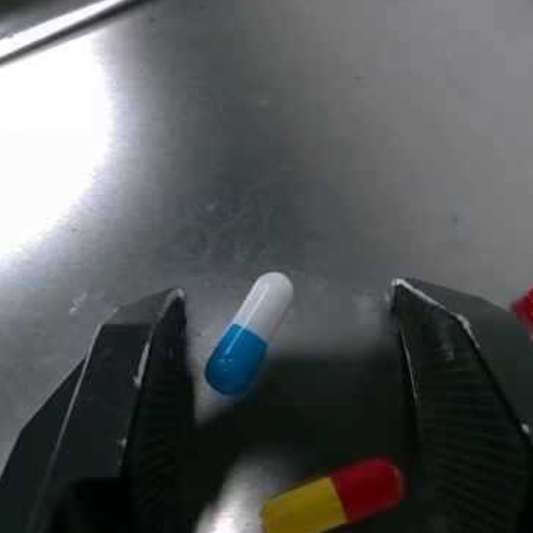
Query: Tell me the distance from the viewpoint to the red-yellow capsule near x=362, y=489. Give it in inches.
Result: 4 in
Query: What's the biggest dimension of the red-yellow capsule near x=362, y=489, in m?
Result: 0.02 m
